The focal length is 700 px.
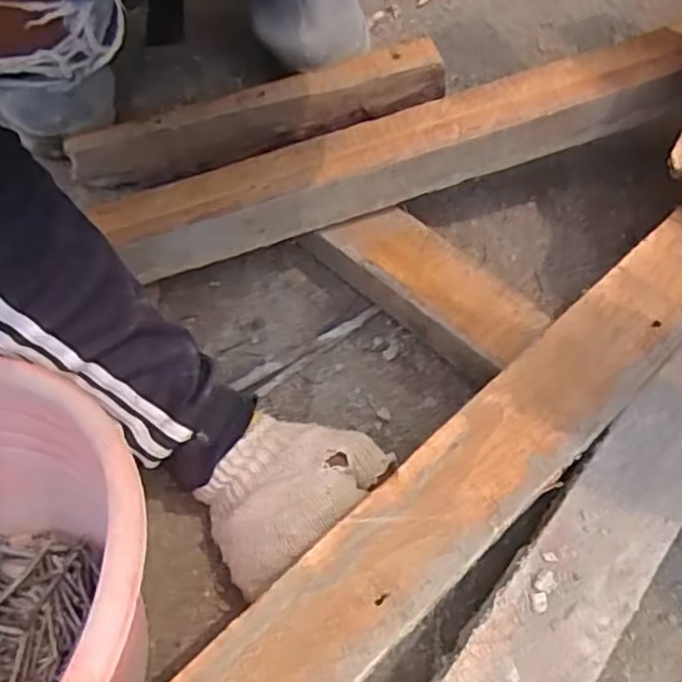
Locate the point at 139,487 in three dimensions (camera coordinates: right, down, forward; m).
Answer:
(-0.089, 0.065, 0.309)

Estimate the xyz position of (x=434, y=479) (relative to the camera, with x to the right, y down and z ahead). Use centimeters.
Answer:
(4.8, 7.1, 36.0)

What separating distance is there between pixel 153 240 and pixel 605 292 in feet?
0.978

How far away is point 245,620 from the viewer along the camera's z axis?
329mm

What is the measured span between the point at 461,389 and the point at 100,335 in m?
0.247

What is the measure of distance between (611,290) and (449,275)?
0.363 ft

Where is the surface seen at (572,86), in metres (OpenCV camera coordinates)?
(0.168, -0.185, 0.508)

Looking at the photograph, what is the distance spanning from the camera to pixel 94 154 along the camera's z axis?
1.931ft

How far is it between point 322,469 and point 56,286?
16.9cm

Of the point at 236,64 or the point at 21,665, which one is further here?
the point at 236,64

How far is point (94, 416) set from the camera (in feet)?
1.060

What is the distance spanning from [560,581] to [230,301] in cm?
31.1

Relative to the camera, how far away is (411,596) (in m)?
0.331

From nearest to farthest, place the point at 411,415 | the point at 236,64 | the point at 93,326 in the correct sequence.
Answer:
the point at 93,326
the point at 411,415
the point at 236,64

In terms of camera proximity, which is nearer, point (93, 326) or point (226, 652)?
point (226, 652)

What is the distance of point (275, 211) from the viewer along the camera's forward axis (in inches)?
19.24

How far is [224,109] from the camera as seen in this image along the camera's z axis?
0.599 metres

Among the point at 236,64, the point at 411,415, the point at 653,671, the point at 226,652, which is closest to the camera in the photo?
the point at 226,652

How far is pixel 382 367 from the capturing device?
0.502 meters

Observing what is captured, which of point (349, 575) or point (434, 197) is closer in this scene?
point (349, 575)

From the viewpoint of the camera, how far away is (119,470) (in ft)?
1.003

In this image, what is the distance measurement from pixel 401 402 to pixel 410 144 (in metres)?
0.183

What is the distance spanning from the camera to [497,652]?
0.347 meters
